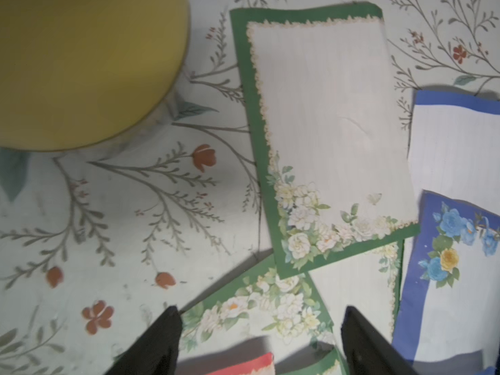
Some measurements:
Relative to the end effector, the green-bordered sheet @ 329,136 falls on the right.
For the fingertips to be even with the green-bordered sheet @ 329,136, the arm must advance 0.104 metres.
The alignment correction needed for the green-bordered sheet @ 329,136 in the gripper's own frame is 0.051 metres to the right and 0.044 metres up.
